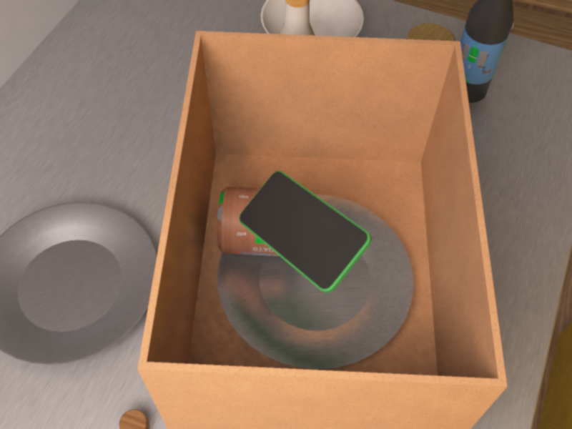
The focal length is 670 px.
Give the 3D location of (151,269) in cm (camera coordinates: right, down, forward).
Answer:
(-16.4, 6.7, 82.3)

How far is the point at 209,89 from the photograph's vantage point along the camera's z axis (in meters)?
0.836

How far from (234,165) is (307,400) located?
419 mm

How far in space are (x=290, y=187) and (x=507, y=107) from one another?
428 mm

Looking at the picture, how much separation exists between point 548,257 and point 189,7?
2.246 feet

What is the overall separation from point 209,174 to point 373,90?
23.8 cm

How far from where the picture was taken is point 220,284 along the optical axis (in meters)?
0.815

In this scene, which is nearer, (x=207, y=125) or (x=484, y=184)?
(x=207, y=125)

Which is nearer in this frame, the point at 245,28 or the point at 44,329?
the point at 44,329

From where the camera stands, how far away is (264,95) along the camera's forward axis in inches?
33.06

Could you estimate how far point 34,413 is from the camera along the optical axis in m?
0.746

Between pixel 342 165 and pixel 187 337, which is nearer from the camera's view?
pixel 187 337

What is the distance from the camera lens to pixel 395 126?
878 mm

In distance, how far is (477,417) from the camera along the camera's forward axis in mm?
613

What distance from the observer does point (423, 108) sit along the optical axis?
84.6cm

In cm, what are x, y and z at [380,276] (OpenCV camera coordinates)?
(11.7, 7.7, 83.1)

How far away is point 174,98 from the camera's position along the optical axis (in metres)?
1.003
